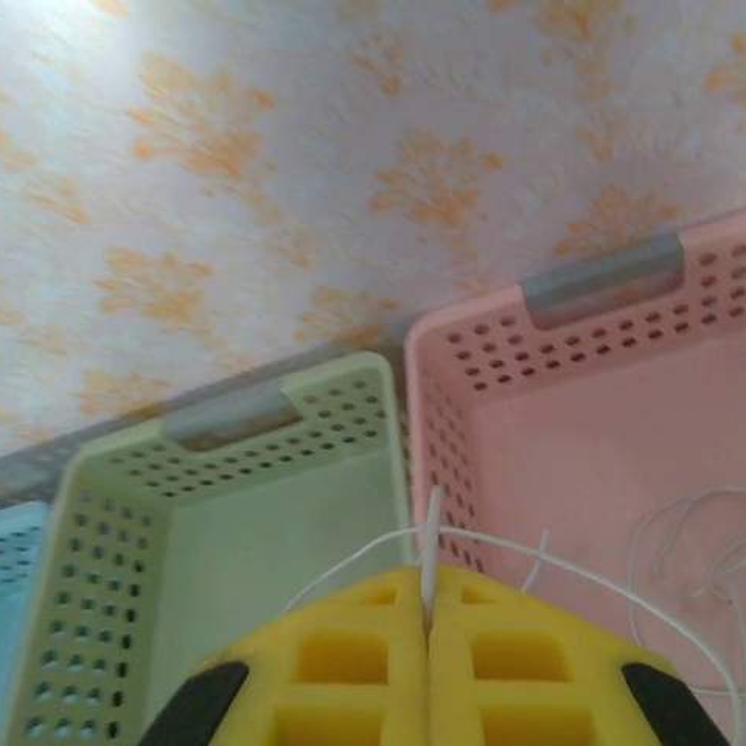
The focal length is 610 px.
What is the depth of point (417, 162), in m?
0.251
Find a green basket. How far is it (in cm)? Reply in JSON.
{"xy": [181, 544], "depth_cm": 39.6}
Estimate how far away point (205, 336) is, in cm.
32.0
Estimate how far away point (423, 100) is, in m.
0.229
